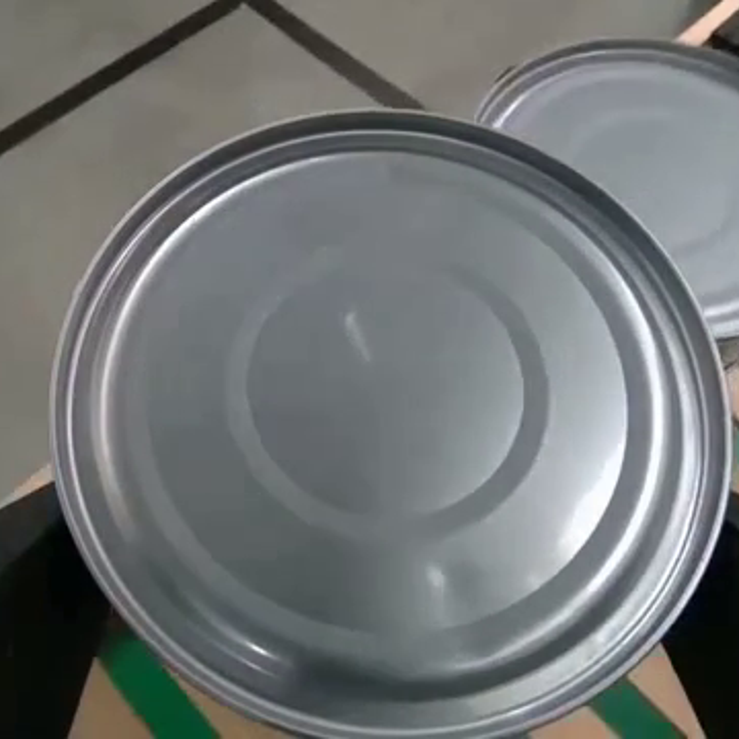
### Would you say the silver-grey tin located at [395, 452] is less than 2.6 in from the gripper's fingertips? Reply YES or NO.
YES.

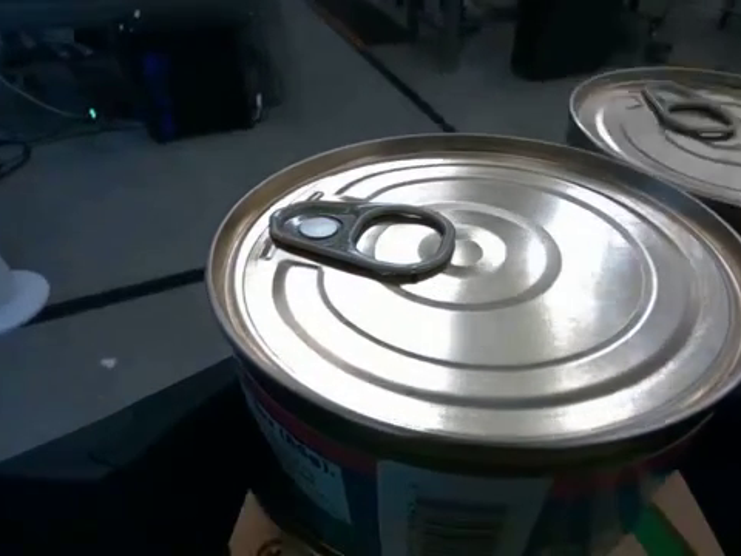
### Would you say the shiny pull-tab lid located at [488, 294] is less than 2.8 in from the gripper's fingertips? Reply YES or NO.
YES.

